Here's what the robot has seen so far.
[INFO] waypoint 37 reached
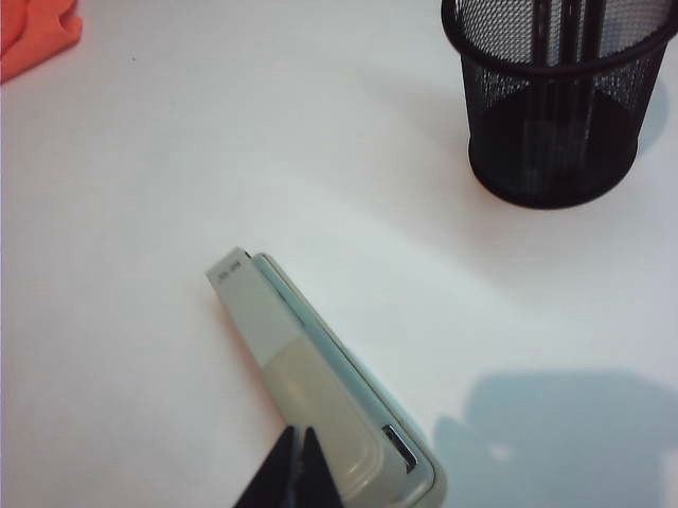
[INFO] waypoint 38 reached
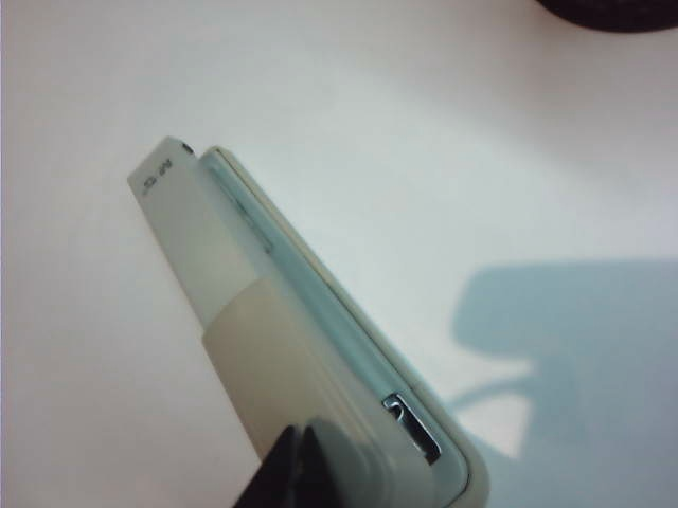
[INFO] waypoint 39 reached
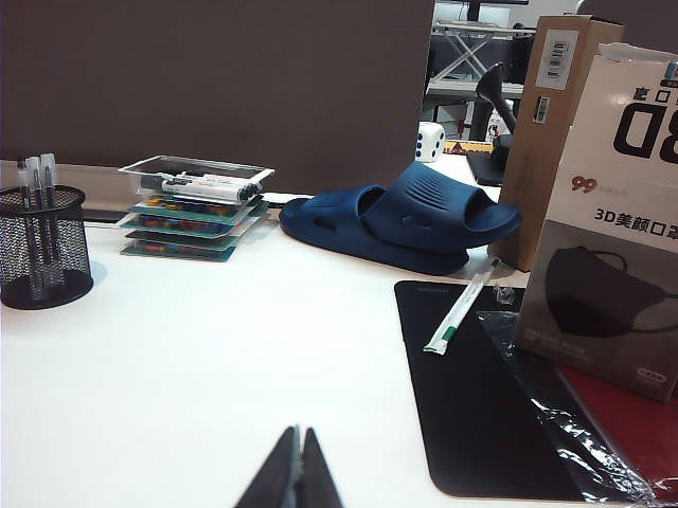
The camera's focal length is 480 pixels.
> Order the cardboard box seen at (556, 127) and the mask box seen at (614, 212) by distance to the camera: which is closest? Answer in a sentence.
Between the mask box seen at (614, 212) and the cardboard box seen at (556, 127), the nearer to the camera turns out to be the mask box.
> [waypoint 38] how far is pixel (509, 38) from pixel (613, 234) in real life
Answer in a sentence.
The real-world distance between pixel (613, 234) and pixel (509, 38) is approximately 7.4 cm.
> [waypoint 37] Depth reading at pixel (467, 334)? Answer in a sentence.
The distance between the lens and pixel (467, 334) is 23.2 cm.
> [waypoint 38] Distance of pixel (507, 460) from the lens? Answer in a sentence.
From where the picture was taken, pixel (507, 460) is about 13.0 cm away.
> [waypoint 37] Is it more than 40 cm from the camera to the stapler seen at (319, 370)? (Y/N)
N
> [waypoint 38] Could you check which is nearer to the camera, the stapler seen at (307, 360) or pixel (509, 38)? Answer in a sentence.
Depth-wise, of the stapler seen at (307, 360) and pixel (509, 38), the nearer is the stapler seen at (307, 360).
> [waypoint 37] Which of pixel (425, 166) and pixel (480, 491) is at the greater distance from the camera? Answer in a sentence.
Between pixel (425, 166) and pixel (480, 491), the greater distance from the camera belongs to pixel (425, 166).
